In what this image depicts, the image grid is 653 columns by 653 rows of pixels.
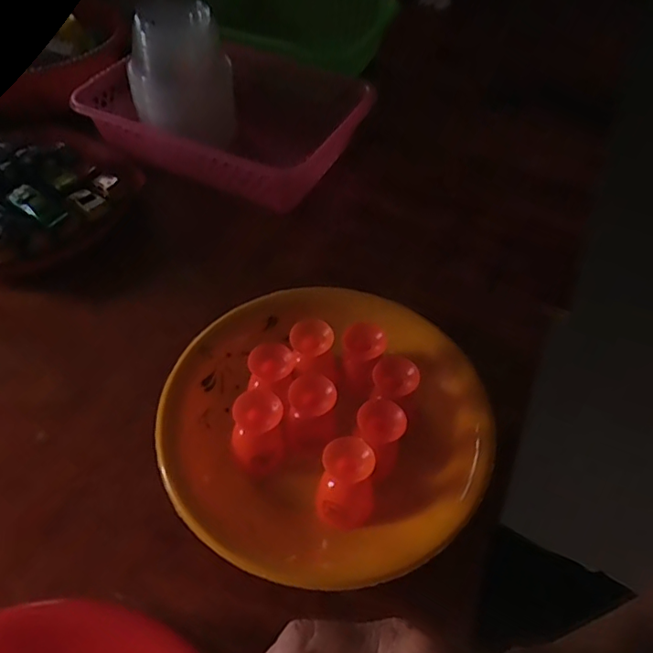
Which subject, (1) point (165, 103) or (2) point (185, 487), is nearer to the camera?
(2) point (185, 487)

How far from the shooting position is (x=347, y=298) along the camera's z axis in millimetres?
477

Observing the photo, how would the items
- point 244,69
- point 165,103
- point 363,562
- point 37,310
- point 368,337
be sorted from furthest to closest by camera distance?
point 244,69 → point 165,103 → point 37,310 → point 368,337 → point 363,562

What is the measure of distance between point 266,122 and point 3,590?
1.873 feet

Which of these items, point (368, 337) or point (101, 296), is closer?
point (368, 337)

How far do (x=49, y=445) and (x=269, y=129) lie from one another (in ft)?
1.522

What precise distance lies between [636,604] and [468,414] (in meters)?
0.154

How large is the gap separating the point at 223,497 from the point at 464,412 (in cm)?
18.8

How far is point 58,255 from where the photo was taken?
0.502m

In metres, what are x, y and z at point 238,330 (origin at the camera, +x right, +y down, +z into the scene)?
(-0.075, 0.004, 0.458)

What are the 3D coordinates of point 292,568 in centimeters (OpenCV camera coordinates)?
(-2.1, 15.1, 33.5)

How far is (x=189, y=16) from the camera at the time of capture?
574 millimetres

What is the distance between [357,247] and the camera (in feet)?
1.905

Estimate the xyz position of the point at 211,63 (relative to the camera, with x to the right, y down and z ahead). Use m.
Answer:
(-0.127, -0.292, 0.596)

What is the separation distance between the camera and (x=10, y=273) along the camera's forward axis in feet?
1.632

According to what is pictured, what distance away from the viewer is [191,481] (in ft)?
1.205

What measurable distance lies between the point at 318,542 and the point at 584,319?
13.03 inches

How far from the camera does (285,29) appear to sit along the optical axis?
84.0 cm

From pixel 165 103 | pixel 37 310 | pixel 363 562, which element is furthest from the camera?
pixel 165 103

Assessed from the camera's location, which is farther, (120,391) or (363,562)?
(120,391)

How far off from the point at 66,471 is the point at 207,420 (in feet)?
0.365

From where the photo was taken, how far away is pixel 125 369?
0.466 metres

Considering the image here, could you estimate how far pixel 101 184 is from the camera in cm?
54.7
